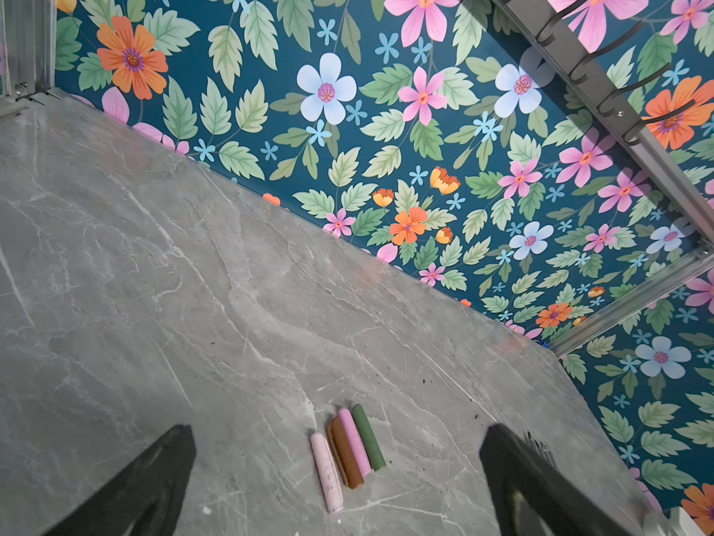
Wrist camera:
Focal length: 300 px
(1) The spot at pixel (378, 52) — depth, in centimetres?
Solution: Approximately 43.2 centimetres.
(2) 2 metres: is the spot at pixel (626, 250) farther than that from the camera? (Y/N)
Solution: N
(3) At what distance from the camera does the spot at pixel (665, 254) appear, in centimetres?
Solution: It's about 71.0 centimetres away.
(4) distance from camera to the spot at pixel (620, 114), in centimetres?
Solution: It's 47.2 centimetres away.
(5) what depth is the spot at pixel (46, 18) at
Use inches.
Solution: Roughly 14.2 inches from the viewpoint.
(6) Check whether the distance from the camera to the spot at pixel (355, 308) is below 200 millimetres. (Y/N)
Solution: N
